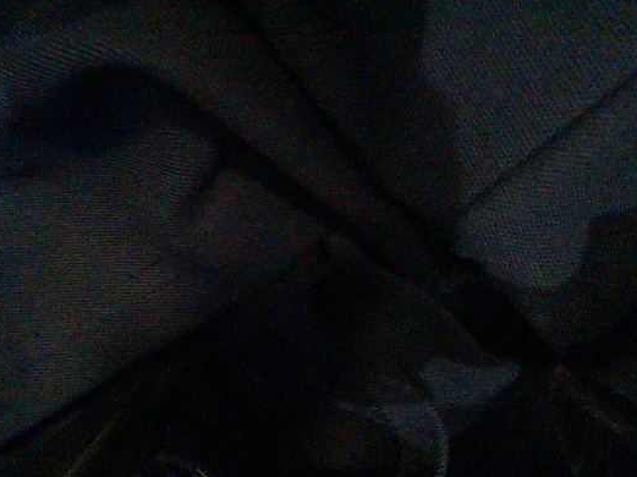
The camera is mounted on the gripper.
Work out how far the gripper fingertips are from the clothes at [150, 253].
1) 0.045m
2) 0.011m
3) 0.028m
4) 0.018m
1
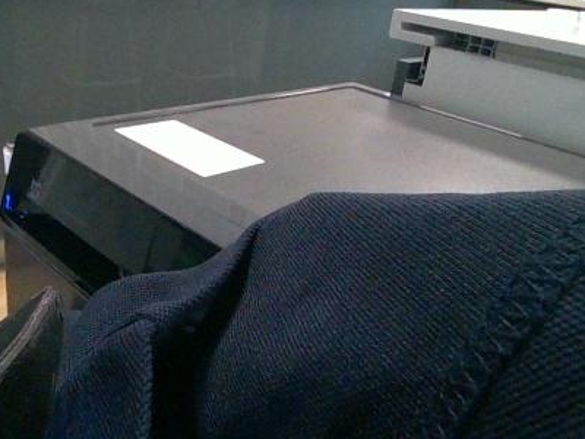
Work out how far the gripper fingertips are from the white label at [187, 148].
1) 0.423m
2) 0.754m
1
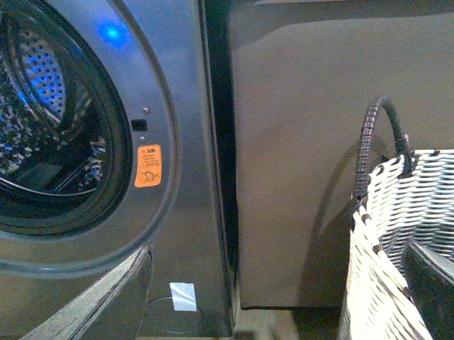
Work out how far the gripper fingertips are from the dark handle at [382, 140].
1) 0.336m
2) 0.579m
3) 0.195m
1
